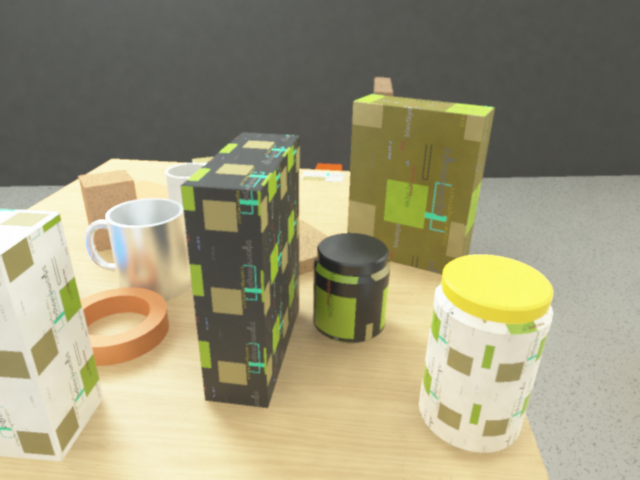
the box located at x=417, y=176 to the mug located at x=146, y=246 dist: 35 cm
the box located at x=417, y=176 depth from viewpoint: 63 cm
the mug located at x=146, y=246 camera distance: 56 cm
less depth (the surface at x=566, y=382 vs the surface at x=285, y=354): the surface at x=285, y=354
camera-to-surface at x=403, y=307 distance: 59 cm
